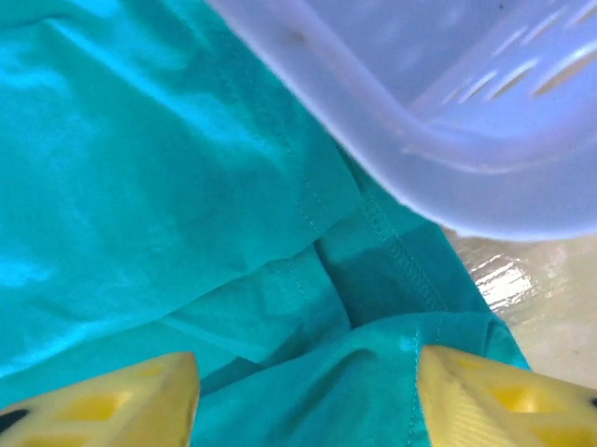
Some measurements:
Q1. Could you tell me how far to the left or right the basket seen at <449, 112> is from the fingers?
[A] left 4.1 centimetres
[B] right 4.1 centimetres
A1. [B] right 4.1 centimetres

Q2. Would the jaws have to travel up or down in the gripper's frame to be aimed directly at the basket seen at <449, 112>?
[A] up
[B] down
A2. [A] up

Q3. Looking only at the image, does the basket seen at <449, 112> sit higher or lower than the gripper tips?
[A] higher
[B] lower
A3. [A] higher

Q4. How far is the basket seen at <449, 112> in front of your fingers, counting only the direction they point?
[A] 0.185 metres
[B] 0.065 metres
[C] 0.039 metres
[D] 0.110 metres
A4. [C] 0.039 metres

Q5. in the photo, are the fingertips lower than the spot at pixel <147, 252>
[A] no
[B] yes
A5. [B] yes

